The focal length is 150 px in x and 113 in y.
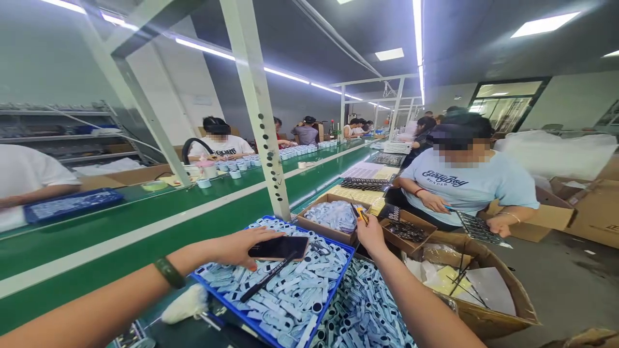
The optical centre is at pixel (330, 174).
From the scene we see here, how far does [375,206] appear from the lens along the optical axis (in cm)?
60.3

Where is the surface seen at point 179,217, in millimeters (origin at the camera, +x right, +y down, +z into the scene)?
(-600, 228, 608)

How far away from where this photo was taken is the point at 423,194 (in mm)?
753

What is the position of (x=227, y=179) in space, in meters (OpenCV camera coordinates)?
(-0.932, 0.069, 1.384)

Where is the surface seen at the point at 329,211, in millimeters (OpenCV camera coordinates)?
(-4, 169, 519)

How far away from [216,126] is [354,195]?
1365 millimetres

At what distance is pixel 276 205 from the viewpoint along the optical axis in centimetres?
48.7

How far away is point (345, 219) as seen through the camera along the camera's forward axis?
18.83 inches

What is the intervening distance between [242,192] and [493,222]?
3.316 feet

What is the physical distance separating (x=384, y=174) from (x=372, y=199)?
0.46 m

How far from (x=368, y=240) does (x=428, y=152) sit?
666mm

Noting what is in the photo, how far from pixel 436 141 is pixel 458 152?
0.11m

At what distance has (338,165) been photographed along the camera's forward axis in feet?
9.39

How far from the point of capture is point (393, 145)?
170.7cm

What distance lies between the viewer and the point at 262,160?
16.31 inches

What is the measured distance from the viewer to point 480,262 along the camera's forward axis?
66.3cm

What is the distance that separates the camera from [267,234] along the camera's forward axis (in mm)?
365

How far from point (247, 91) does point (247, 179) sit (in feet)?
3.07
